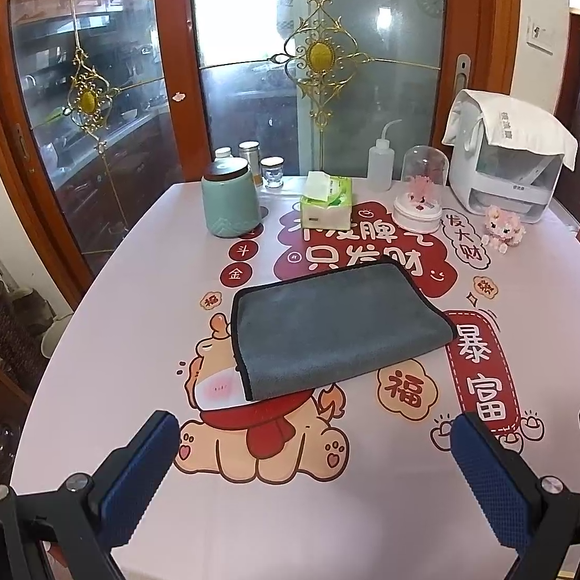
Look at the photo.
**Looking at the tissue pack, how wide is it, in inches? Roughly is fine. Leave out the unit.**
4

**which is deeper the table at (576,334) or the squeeze bottle**
squeeze bottle

**how far is the green jar at (229,198) from the squeeze bottle at (378,164) in real life
In inches, please. Roughly is fine. Leave out the unit.**
15

**What depth would a depth sensor at the camera report for the small pink toy, in inches? Roughly is fine. Leave out the unit.**
22

**Say the depth of the white machine. In inches, please. Roughly is fine. Leave out the unit.**
22

